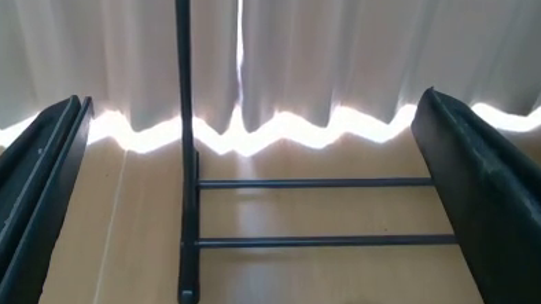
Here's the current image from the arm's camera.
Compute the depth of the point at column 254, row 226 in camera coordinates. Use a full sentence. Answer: The camera is separated from the point at column 254, row 226 by 38.4 inches.
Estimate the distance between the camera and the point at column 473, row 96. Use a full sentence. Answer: The distance between the lens and the point at column 473, row 96 is 46.9 inches.
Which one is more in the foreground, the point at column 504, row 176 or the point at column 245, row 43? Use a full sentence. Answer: Of the point at column 504, row 176 and the point at column 245, row 43, nearest the camera position is the point at column 504, row 176.
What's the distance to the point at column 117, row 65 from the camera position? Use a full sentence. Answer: The point at column 117, row 65 lies at roughly 40.6 inches from the camera.
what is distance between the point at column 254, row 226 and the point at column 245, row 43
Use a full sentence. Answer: In the real scene, the point at column 254, row 226 and the point at column 245, row 43 are separated by 16.0 inches, point to point.
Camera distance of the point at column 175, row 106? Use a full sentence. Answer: The distance between the lens and the point at column 175, row 106 is 44.6 inches.
